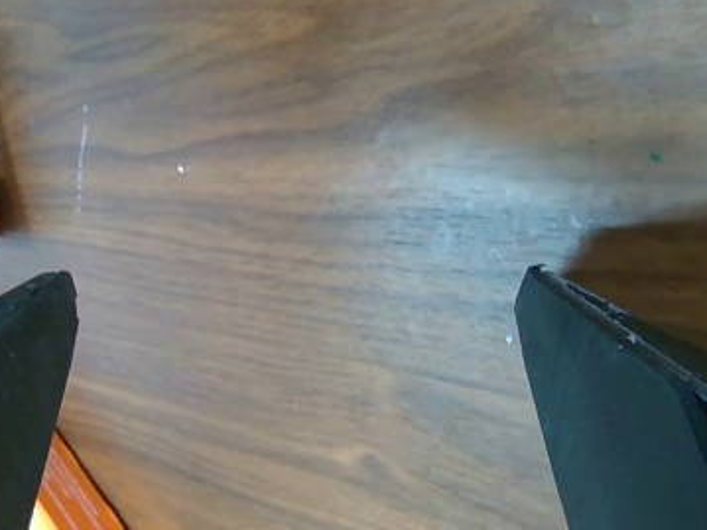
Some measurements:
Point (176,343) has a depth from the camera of 26.6 centimetres.
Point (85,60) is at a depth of 24.6 centimetres.
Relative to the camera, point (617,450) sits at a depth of 10.9 centimetres.
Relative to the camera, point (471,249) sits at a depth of 17.1 centimetres.
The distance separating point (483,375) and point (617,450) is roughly 7.2 centimetres.
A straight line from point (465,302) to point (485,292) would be 0.6 centimetres long.
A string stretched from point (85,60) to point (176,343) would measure 10.0 centimetres.
